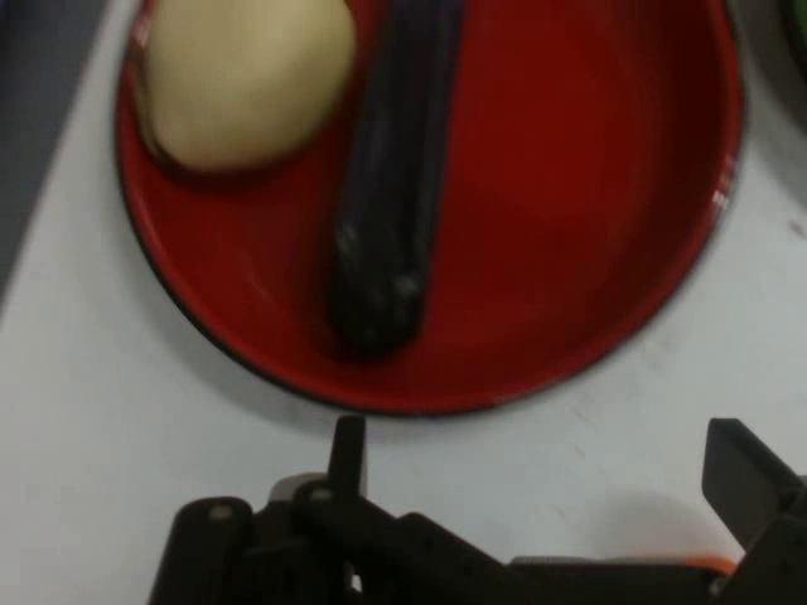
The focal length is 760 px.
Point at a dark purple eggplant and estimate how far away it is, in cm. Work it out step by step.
Location: (391, 202)
Edge pixels: (348, 167), (443, 182)
Size in pixels = sqrt((443 - 348)**2 + (182 - 167)**2) = 96 px
True size ~ 3.8 cm
Distance = focal length * true size / size in pixels = 760 * 3.8 / 96 = 30.1 cm
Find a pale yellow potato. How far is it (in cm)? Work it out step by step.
Location: (245, 76)
Edge pixels: (143, 85), (344, 85)
Size in pixels = 344 - 143 = 201 px
True size ~ 7.8 cm
Distance = focal length * true size / size in pixels = 760 * 7.8 / 201 = 29.5 cm
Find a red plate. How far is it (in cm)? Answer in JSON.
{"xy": [598, 119], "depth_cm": 31.9}
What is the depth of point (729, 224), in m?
0.309
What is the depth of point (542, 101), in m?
0.323
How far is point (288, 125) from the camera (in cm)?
30.3
